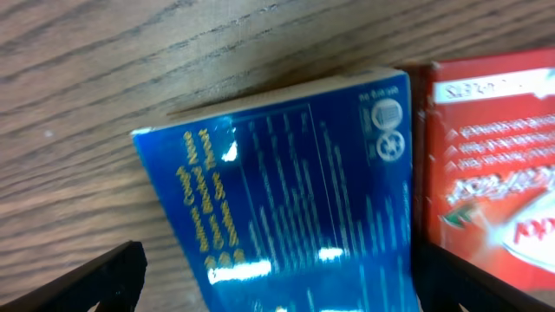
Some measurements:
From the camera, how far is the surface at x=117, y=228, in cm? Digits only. 12.7
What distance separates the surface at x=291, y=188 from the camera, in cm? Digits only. 8.2
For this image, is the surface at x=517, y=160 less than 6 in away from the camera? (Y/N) Y.
